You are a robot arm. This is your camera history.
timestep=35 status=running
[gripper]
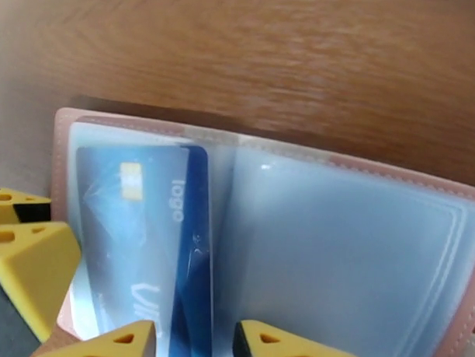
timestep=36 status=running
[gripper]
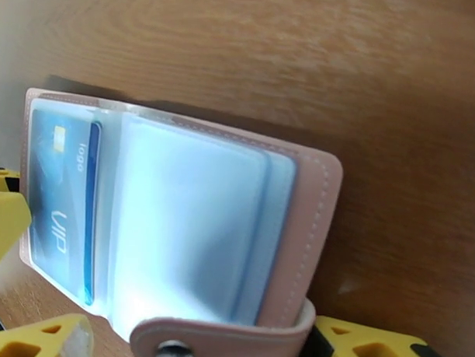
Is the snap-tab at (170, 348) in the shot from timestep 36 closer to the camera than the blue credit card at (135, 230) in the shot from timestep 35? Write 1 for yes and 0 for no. 1
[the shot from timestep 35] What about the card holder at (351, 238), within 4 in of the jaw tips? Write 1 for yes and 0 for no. 1
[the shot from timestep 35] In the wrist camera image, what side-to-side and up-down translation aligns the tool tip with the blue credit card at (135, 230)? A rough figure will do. Left: 1 in and up: 1 in.
